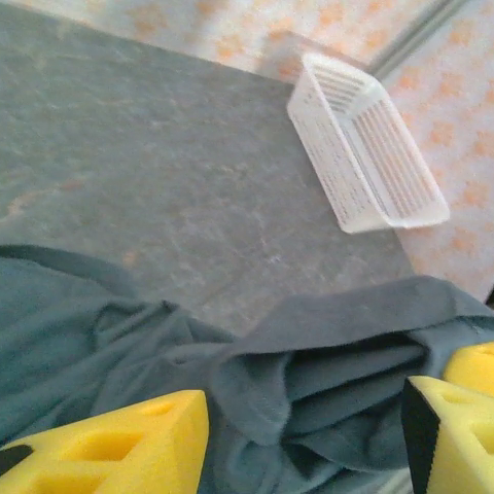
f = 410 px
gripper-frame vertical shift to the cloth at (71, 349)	Down 13.4 centimetres.
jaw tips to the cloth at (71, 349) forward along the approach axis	17.3 centimetres.
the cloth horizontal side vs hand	Left.
